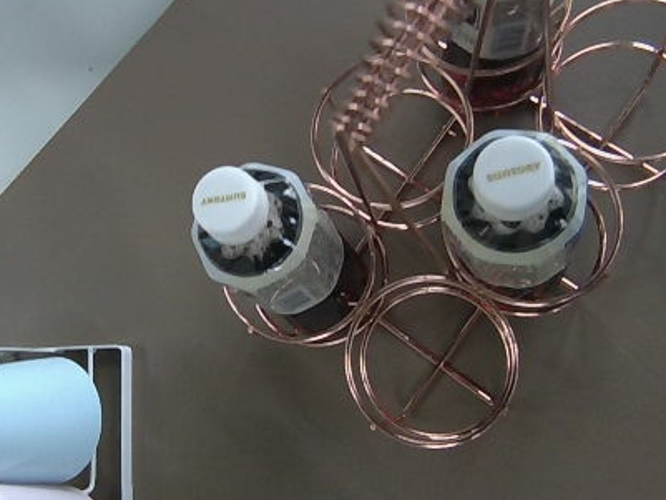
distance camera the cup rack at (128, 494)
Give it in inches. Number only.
21
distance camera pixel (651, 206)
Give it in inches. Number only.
19
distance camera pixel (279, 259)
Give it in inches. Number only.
13
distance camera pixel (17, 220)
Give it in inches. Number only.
22
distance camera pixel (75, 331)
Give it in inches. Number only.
22
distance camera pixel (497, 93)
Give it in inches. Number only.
18
